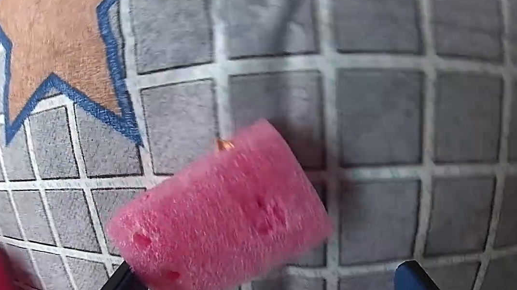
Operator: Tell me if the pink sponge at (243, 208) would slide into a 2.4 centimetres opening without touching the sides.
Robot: no
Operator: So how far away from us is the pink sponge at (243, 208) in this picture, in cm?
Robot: 9.5 centimetres
